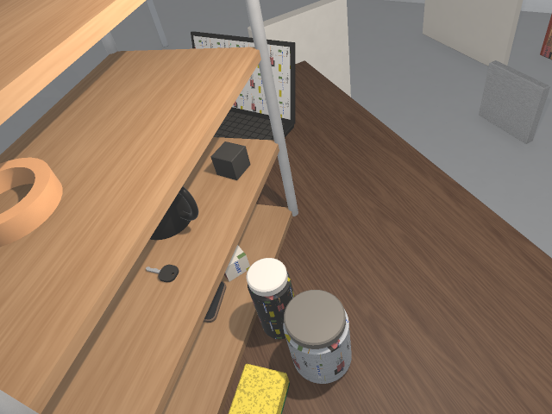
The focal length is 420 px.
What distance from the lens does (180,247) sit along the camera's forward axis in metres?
0.577

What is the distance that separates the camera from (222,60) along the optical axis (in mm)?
583

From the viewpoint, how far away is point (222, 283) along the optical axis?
0.717 m

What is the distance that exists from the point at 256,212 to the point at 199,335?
0.269 meters

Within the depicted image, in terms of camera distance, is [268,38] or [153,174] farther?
[268,38]

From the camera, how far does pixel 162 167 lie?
436 millimetres

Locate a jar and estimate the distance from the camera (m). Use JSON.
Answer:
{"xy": [270, 294], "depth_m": 0.564}

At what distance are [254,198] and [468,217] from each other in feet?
1.297

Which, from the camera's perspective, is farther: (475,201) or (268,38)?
(268,38)

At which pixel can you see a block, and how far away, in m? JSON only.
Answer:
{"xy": [230, 160], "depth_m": 0.628}

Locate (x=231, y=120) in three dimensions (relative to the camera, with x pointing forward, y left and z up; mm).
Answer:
(1079, 114, 222)

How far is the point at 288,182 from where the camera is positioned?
0.765m

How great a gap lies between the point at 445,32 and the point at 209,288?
2.390 metres

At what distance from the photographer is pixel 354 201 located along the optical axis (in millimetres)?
831

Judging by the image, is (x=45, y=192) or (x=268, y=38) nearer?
(x=45, y=192)

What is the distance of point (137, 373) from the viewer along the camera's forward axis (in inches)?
18.05

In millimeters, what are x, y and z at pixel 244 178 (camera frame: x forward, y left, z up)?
(655, 49, 44)

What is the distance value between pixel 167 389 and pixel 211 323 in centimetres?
23.2

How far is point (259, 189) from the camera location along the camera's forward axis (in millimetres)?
641

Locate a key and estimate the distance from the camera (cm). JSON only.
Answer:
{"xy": [166, 272], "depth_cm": 54.6}
